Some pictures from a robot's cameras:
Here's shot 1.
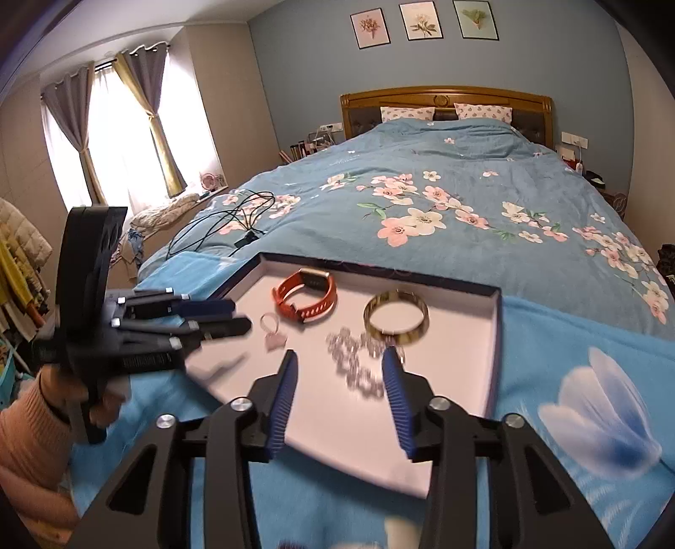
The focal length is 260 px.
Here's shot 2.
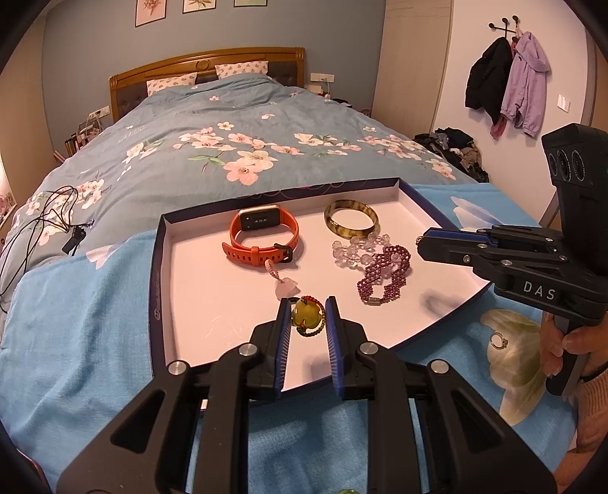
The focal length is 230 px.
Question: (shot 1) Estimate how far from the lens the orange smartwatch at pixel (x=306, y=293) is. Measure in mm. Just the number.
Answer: 297

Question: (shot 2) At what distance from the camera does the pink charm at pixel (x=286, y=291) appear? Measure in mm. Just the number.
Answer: 181

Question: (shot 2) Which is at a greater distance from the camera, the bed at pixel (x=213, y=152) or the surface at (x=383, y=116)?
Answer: surface at (x=383, y=116)

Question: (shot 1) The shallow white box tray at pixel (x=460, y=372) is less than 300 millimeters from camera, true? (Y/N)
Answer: Y.

